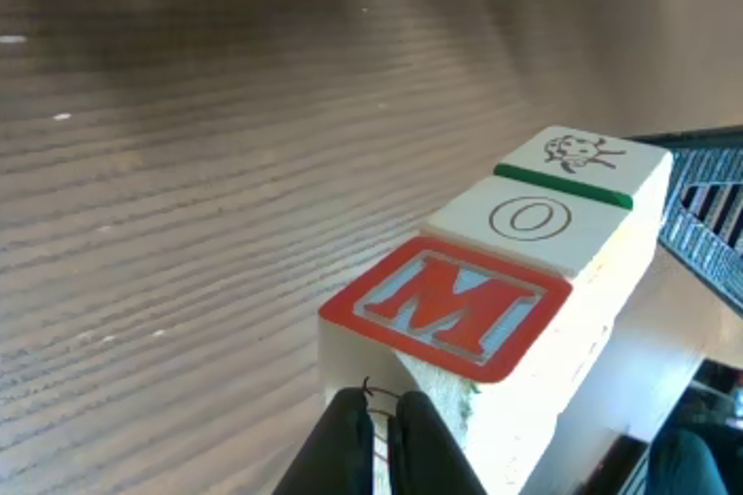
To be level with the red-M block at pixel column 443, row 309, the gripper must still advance 0.013 meters.
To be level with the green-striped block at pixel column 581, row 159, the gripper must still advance 0.063 meters.
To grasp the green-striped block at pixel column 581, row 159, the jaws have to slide right.
